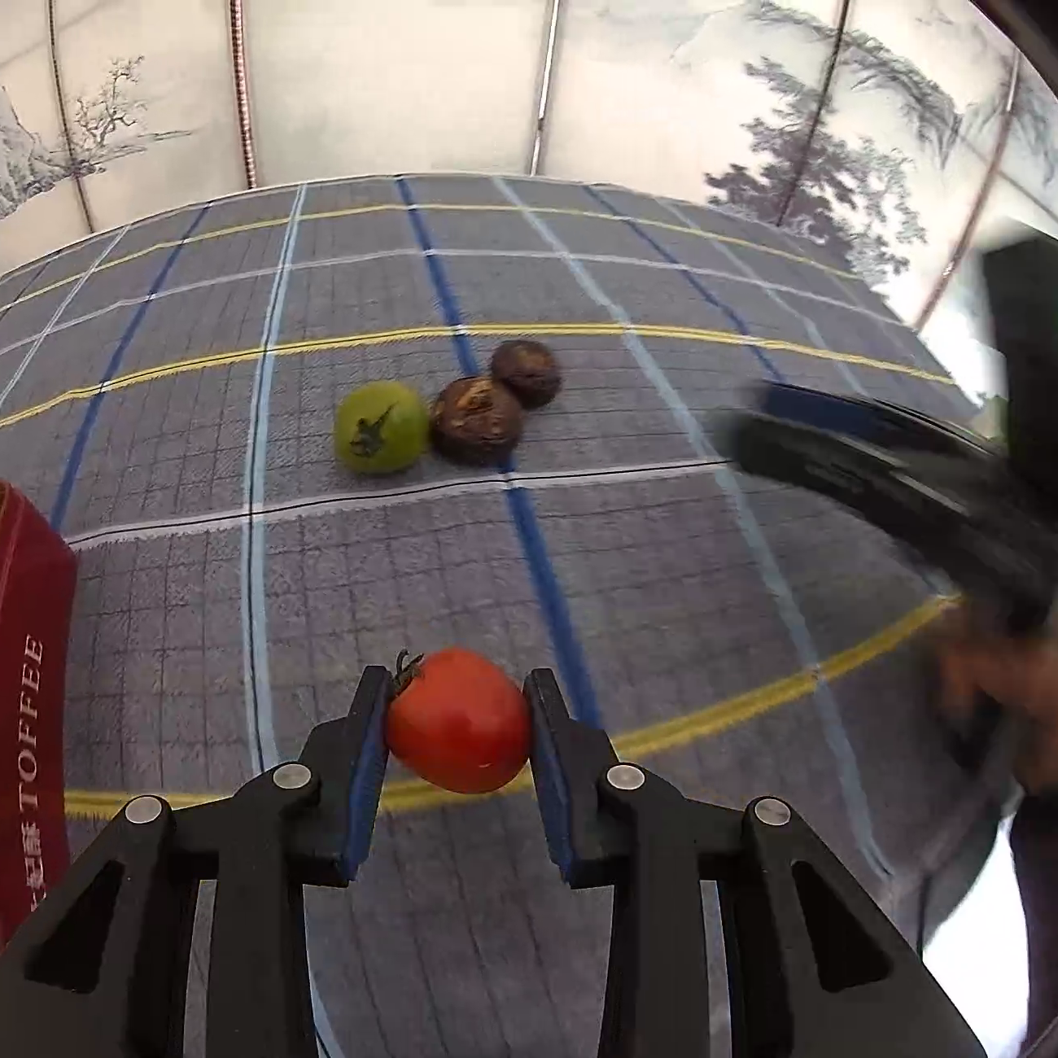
Q1. With depth measured from the camera, does `depth(the red fruit at 460,721) < depth(the green tomato at 382,424)` hold?
[A] no [B] yes
A1. [B]

Q2. Someone ordered these by distance from the lens, farthest first: the green tomato at 382,424, then the red fruit at 460,721. Is that wrong or correct?
[A] wrong [B] correct
A2. [B]

